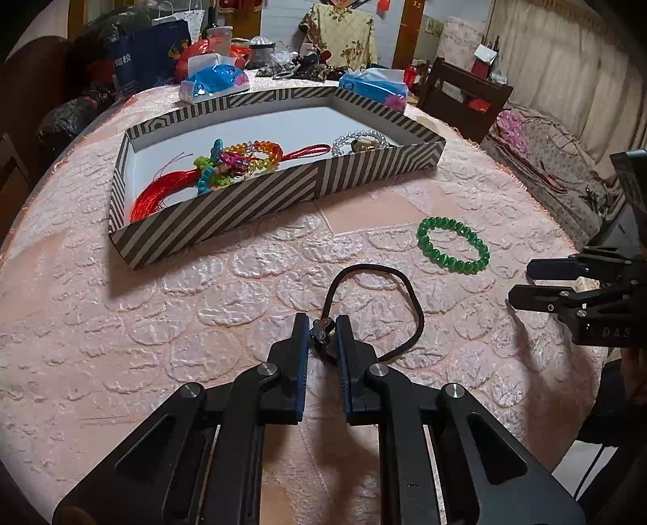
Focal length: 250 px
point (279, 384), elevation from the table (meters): 0.04
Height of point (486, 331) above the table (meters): 0.00
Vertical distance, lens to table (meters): 0.12
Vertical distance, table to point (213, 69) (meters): 0.06
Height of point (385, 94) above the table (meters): 0.03
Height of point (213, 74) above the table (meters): 0.05
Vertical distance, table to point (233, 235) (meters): 0.00
